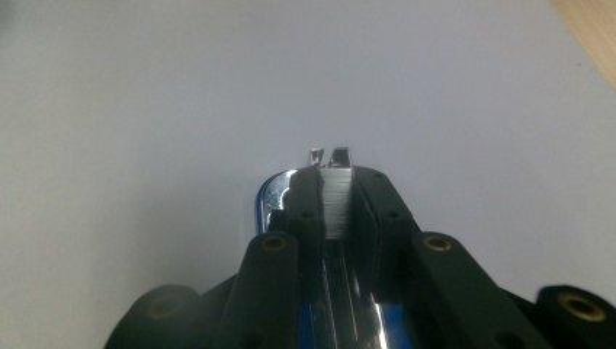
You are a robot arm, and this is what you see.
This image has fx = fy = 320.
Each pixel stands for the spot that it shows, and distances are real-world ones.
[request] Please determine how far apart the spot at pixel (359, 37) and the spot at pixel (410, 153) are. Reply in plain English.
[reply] Roughly 8.4 cm.
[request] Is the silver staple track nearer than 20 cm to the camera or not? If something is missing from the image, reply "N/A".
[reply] yes
